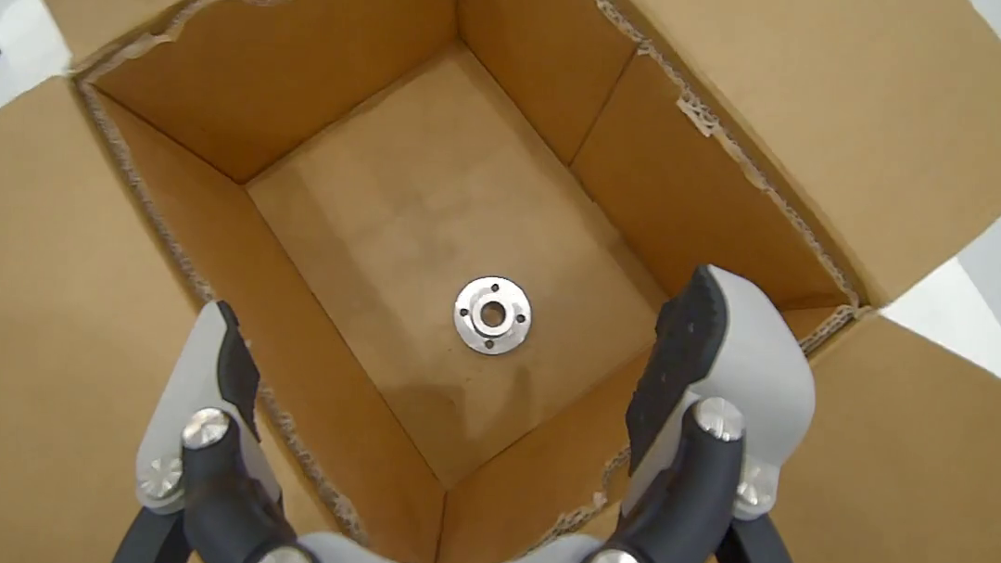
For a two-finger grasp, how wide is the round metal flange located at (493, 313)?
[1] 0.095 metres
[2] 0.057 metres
2

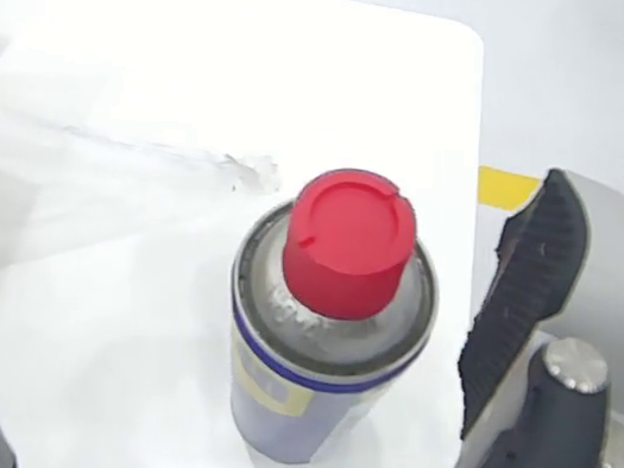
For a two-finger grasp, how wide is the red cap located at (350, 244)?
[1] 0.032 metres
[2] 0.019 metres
1

